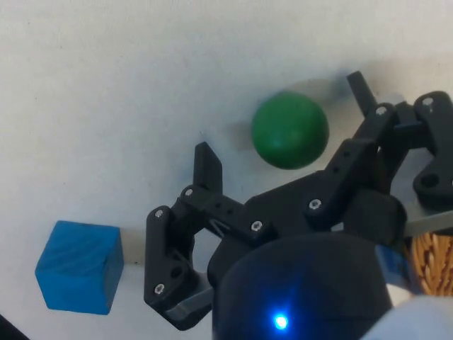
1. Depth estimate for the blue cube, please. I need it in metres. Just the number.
0.309
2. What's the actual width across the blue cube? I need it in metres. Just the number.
0.068
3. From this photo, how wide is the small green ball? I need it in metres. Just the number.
0.041
